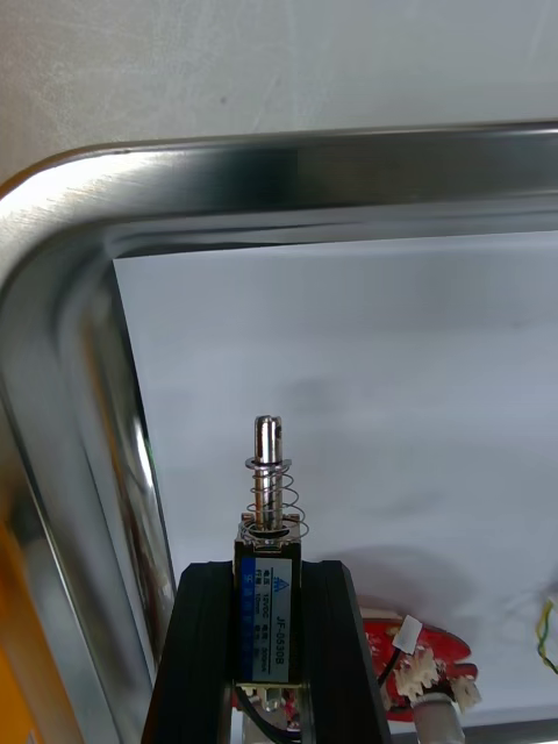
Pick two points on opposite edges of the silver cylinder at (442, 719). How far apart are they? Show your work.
True span ≈ 1.5 cm
Opposite edges: (415, 725), (457, 716)
Span in pixels = √((457 − 415)² + (725 − 716)²) = 43 px
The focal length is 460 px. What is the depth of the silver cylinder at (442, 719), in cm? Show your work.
Depth = focal length × true span ÷ span in pixels = 460 × 1.5 ÷ 43 = 16.0 cm
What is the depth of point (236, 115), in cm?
9.9
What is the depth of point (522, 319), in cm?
12.1
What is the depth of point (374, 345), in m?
0.121
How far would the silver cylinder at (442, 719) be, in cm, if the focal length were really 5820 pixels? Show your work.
Depth = focal length × true span ÷ span in pixels = 5820 × 1.5 ÷ 43 = 203.0 cm
